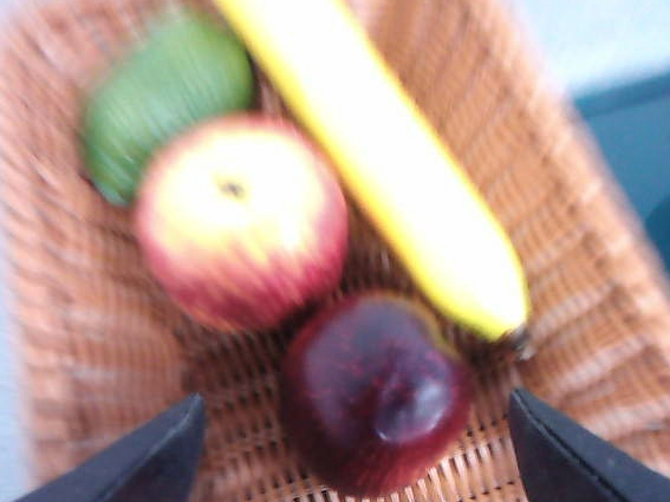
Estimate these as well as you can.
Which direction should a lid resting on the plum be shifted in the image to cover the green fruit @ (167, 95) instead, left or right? Left.
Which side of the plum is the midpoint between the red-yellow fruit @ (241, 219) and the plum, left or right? Left.
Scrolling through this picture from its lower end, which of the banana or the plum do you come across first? The plum.
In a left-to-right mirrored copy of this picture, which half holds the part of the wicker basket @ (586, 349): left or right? Left.
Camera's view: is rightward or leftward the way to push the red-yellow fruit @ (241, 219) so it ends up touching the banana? Rightward.
